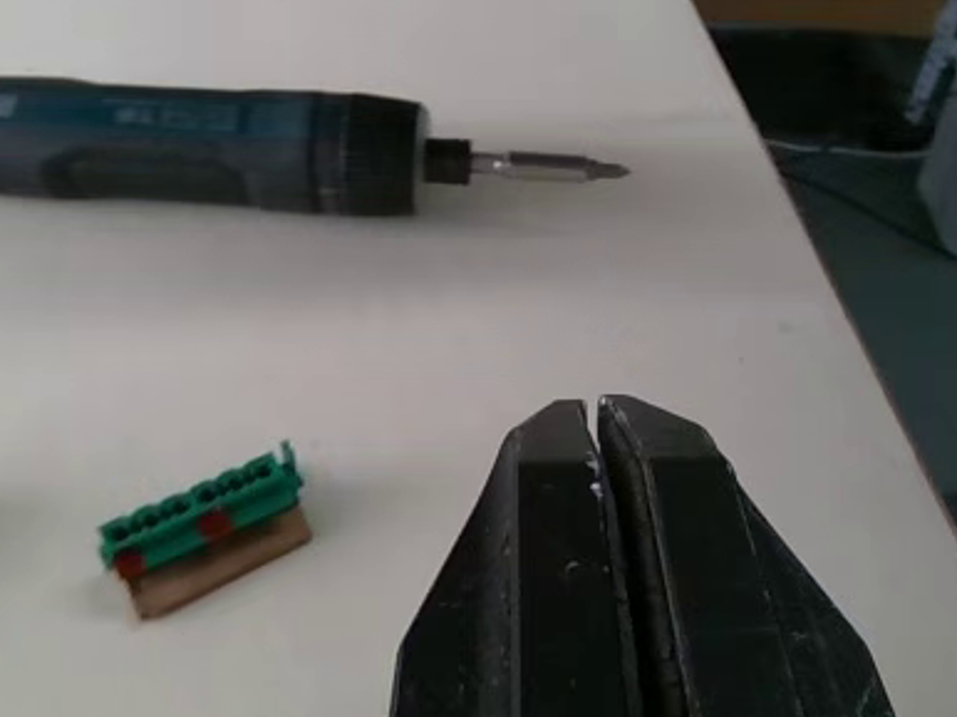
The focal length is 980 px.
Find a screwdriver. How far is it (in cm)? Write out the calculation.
Location: (296, 152)
Opposite edges: (254, 205), (260, 94)
Apparent size = sqrt((260 - 254)**2 + (205 - 94)**2) = 111 px
True size ~ 3.5 cm
Depth = focal length * true size / apparent size = 980 * 3.5 / 111 = 30.9 cm
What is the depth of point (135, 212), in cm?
32.0
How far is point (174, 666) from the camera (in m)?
0.217
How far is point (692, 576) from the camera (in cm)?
6.7
